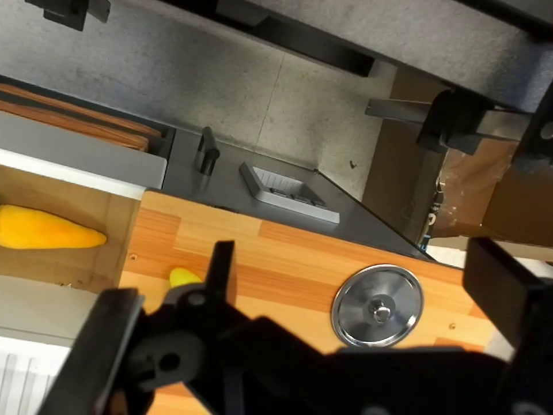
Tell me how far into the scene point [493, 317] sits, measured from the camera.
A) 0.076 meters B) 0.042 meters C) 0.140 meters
C) 0.140 meters
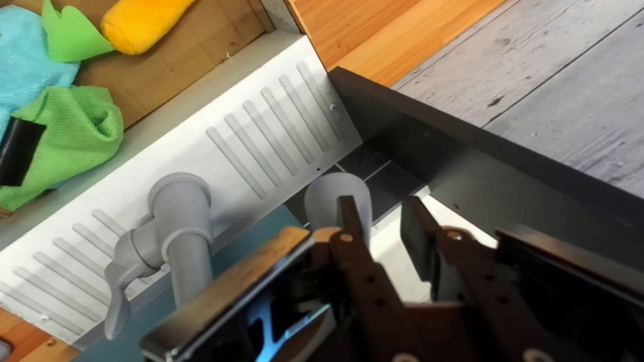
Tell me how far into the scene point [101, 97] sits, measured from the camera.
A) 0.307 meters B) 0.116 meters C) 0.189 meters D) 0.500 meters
A) 0.307 meters
